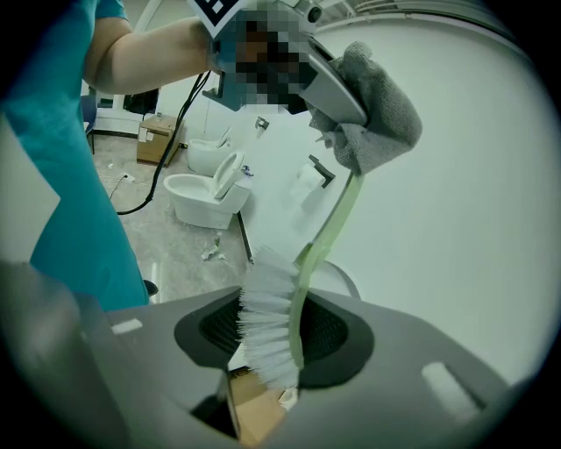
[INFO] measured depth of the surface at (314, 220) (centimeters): 77.9
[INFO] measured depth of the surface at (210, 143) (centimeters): 177.4
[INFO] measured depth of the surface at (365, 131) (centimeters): 9.7
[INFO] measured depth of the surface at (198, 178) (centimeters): 118.6
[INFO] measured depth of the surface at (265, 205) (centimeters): 118.5
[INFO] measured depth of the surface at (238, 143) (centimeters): 186.0
